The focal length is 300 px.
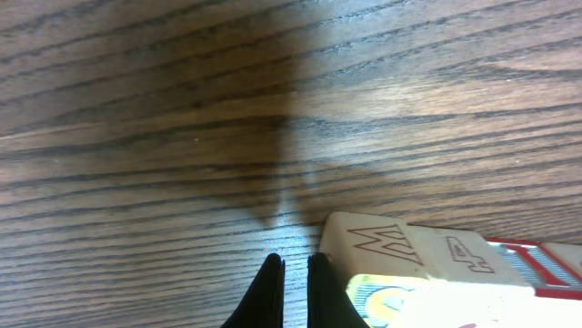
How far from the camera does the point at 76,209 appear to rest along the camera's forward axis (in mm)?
97

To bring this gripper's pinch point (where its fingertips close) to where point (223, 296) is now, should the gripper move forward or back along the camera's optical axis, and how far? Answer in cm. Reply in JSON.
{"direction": "forward", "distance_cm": 2.3}

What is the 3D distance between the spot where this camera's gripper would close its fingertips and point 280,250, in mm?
16

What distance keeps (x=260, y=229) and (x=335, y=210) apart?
27 mm

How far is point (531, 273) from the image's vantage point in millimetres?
101

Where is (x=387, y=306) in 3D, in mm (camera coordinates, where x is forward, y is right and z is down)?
(84, 27, 41)

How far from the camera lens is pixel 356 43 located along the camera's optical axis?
8.3 cm

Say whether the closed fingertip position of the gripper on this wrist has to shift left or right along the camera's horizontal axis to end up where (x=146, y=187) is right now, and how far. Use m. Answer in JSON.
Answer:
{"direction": "left", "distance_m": 0.046}

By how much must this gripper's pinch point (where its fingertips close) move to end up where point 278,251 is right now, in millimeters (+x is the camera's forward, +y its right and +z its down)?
(16, -4, -1)

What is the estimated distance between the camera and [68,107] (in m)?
0.084

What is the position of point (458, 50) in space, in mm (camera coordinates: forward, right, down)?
(86, 49, -33)

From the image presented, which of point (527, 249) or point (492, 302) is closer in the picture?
point (492, 302)

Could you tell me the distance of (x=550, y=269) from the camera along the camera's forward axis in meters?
0.105

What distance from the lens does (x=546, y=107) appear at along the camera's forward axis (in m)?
0.095

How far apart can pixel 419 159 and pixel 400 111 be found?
0.019 meters

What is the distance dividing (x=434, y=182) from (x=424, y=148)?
14 millimetres

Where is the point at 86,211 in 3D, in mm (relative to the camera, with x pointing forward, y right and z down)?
(98, -69, 16)

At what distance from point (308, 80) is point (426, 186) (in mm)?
56

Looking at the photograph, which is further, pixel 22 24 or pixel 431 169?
pixel 431 169

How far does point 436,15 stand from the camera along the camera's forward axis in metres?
0.081

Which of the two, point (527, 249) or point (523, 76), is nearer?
point (523, 76)

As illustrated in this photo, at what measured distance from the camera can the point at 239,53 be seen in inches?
3.20

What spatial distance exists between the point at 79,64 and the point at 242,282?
3.57 inches

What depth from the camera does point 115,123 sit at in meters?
0.086

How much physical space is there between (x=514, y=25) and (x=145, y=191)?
0.123 m
